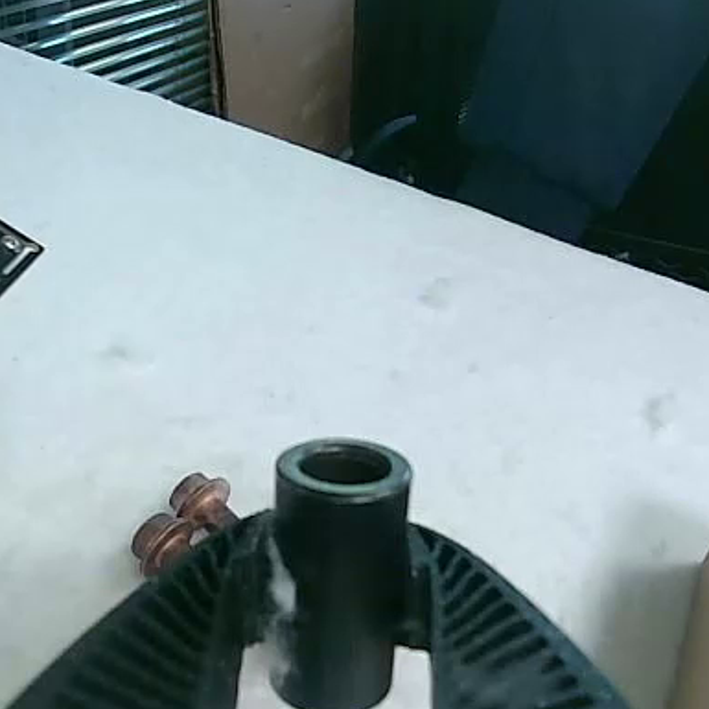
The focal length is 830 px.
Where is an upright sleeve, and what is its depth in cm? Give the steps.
Pixel: (345, 498)
Edge pixels: (270, 572), (408, 583)
Size in the image = sqrt((408 - 270)^2 + (583 - 572)^2) = 138 px
Real size ≈ 2.1 cm
Distance = focal length * real size / size in the image = 830 * 2.1 / 138 = 12.6 cm
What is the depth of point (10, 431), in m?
0.283
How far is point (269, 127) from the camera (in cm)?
135.6
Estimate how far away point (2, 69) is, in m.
0.520
